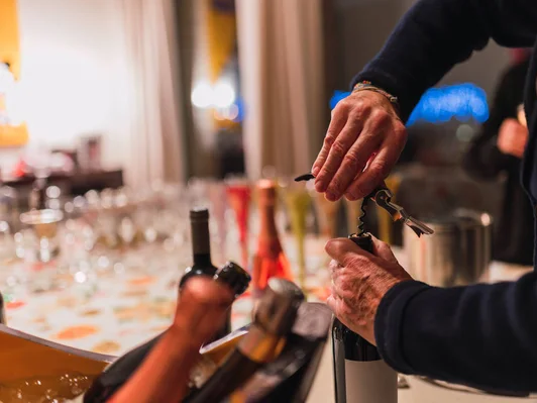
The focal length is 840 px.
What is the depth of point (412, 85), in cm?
135.6
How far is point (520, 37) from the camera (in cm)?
142.7
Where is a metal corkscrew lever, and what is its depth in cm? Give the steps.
Pixel: (385, 204)
Edges: (299, 176), (432, 229)
Size in pixels = √((432 − 299)² + (229 − 176)²) = 143 px
True size ≈ 18.6 cm
Depth = focal length × true size ÷ size in pixels = 840 × 18.6 ÷ 143 = 109.3 cm
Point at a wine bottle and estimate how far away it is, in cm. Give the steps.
Pixel: (203, 257)
Edges: (194, 208), (218, 338)
Size in pixels = √((218 − 194)² + (338 − 208)²) = 132 px
True size ≈ 20.5 cm
Depth = focal length × true size ÷ size in pixels = 840 × 20.5 ÷ 132 = 130.5 cm
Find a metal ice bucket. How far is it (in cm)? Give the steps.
Pixel: (451, 248)
Edges: (407, 269), (491, 229)
Size in pixels = √((491 − 407)² + (269 − 229)²) = 93 px
True size ≈ 16.9 cm
Depth = focal length × true size ÷ size in pixels = 840 × 16.9 ÷ 93 = 152.6 cm
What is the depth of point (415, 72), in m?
1.365
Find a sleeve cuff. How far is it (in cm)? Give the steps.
Pixel: (395, 322)
Edges: (388, 364), (402, 282)
Size in pixels = √((402 − 388)² + (364 − 282)²) = 83 px
True size ≈ 9.2 cm
Depth = focal length × true size ÷ size in pixels = 840 × 9.2 ÷ 83 = 93.1 cm
